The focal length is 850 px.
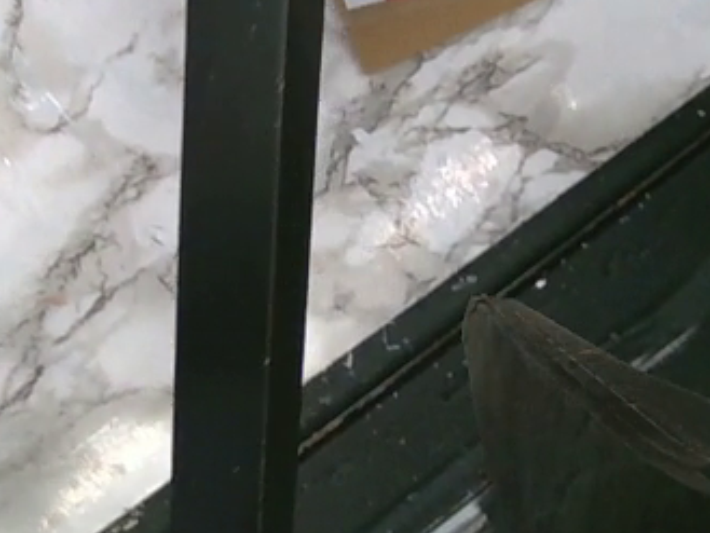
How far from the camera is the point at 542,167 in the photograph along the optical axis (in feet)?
1.242

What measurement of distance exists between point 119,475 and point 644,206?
25.8cm

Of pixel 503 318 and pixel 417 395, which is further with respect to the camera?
pixel 417 395

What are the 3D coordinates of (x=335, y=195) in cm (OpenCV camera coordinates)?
(-0.9, -3.0, 35.9)

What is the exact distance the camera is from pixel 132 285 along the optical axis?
1.129ft

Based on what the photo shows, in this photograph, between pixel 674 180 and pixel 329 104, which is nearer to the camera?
pixel 329 104

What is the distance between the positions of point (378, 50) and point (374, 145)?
0.040 metres

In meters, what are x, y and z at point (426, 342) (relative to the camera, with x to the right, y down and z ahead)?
(0.030, 0.033, 0.379)

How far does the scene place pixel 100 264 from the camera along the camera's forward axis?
0.340 metres

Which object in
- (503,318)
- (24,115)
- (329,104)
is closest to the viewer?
(503,318)

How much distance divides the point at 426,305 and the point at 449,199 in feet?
0.154

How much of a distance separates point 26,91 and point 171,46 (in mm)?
61

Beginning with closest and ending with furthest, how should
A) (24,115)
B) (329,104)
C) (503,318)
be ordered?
(503,318) < (24,115) < (329,104)

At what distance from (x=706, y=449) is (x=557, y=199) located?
0.306 meters

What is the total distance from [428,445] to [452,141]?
0.438ft

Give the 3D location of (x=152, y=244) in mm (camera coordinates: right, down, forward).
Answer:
(-84, -9, 344)

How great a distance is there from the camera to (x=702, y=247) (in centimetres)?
40.1

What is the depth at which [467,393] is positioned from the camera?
384 mm

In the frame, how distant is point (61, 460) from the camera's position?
0.346m

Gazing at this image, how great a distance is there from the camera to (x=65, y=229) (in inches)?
13.20

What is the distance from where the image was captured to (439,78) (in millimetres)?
364

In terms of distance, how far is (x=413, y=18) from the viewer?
0.354 m

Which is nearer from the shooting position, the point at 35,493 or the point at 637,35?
the point at 35,493
